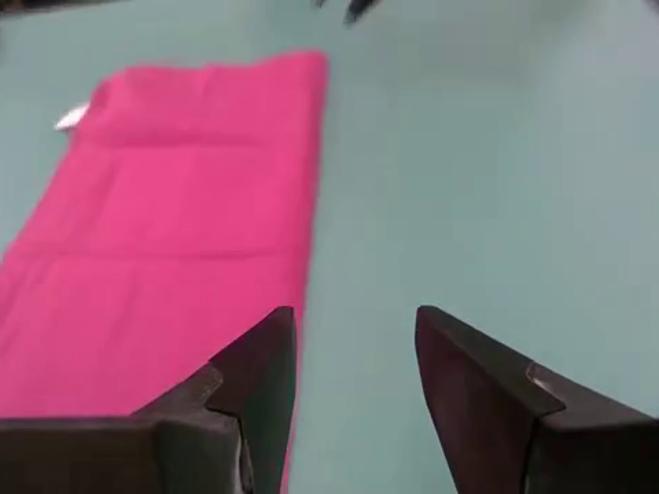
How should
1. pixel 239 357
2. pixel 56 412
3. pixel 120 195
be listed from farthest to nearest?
pixel 120 195
pixel 56 412
pixel 239 357

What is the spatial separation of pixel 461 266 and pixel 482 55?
23.0 centimetres

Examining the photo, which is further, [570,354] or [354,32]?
[354,32]

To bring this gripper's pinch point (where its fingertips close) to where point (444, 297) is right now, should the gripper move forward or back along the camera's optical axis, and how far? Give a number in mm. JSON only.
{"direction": "forward", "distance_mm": 163}

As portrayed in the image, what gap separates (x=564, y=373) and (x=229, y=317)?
0.189 metres

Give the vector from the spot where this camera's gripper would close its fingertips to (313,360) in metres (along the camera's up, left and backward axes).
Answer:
(-0.044, 0.016, -0.144)

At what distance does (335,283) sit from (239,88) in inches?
9.20

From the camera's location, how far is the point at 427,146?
0.351 m

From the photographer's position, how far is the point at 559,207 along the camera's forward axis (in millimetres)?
300

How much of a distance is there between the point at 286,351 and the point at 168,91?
0.406 m

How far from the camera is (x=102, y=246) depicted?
0.311 m

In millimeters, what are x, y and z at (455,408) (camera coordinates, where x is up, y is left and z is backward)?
(-30, -23, -83)

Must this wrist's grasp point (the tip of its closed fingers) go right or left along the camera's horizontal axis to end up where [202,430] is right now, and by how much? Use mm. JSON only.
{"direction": "left", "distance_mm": 19}

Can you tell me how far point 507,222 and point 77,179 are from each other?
335mm

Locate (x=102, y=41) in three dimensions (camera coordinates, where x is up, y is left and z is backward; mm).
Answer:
(241, 267, -511)

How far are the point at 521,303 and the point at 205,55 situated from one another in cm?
39.5

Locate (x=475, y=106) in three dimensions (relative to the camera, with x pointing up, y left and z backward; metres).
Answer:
(0.116, -0.120, -0.370)

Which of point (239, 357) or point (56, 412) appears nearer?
point (239, 357)

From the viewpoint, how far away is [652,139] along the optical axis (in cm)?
32.3

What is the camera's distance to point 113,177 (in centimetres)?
35.6

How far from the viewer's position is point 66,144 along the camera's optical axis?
1.318ft

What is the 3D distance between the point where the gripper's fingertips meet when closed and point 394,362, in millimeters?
149

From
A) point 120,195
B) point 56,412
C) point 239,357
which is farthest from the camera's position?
point 120,195

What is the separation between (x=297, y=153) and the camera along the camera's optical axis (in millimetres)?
354

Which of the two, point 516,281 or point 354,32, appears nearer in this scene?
point 516,281

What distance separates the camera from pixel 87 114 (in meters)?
0.416

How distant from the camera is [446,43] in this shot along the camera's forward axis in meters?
0.425
